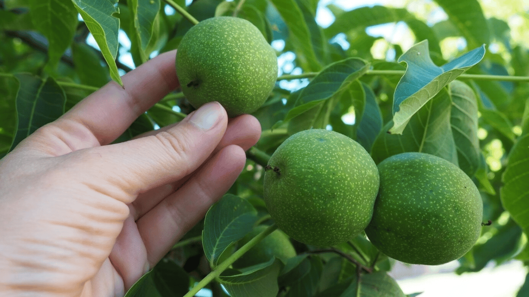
[INFO] the speckled green husk @ (425,210) - width: 0.046 meters
